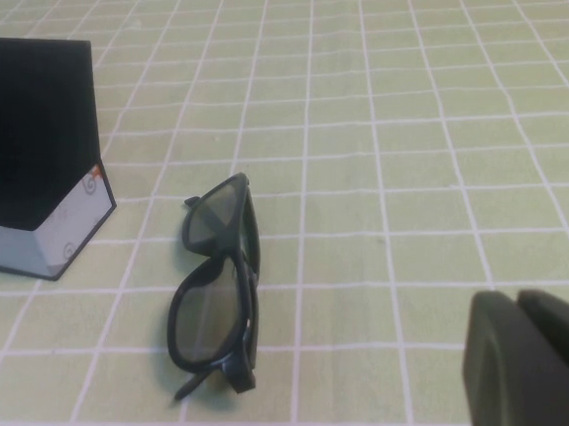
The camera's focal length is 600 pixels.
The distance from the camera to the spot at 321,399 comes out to 10 inches.
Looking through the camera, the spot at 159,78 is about 21 inches away.
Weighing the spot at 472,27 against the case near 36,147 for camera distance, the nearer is the case near 36,147.
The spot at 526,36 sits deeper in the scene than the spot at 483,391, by 16 inches.
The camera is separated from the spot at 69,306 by 13 inches.
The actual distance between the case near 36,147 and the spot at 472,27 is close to 15 inches.
